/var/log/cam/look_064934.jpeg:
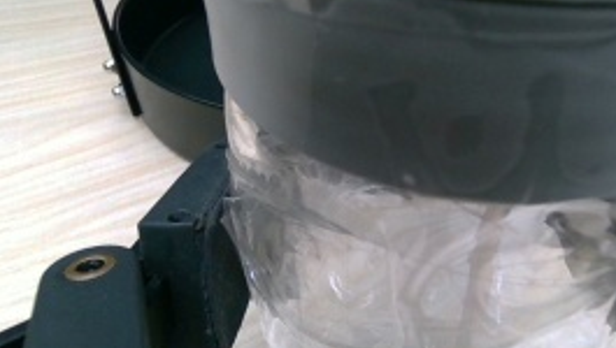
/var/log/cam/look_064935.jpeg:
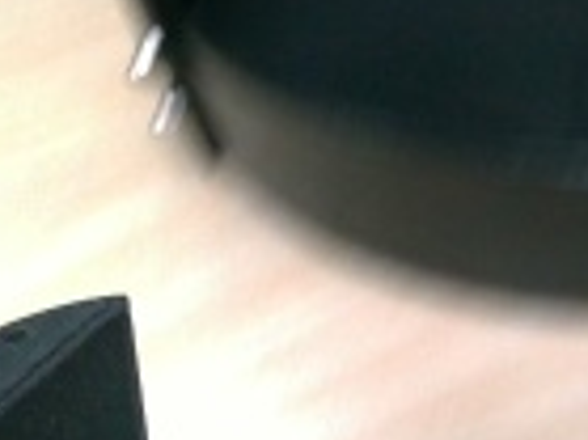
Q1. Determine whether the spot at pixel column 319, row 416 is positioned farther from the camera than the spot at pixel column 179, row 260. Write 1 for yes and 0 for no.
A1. 0

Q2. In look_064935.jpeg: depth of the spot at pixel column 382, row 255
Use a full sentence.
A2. In camera coordinates, the spot at pixel column 382, row 255 has a depth of 19.8cm.

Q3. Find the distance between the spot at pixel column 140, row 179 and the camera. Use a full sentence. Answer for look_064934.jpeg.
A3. From the lens, the spot at pixel column 140, row 179 is about 24.0cm away.

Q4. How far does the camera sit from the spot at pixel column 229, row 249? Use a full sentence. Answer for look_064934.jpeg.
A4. The z-distance from the camera to the spot at pixel column 229, row 249 is 8.6cm.

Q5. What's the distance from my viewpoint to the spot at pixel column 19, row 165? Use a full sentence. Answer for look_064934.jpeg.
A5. In camera coordinates, the spot at pixel column 19, row 165 has a depth of 25.2cm.

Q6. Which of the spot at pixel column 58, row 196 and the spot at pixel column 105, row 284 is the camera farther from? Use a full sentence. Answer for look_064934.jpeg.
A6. Comparing how far the spot at pixel column 58, row 196 and the spot at pixel column 105, row 284 are from the camera, the farther is the spot at pixel column 58, row 196.

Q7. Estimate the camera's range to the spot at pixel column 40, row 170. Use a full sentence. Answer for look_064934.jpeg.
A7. The depth at the spot at pixel column 40, row 170 is 24.9cm.

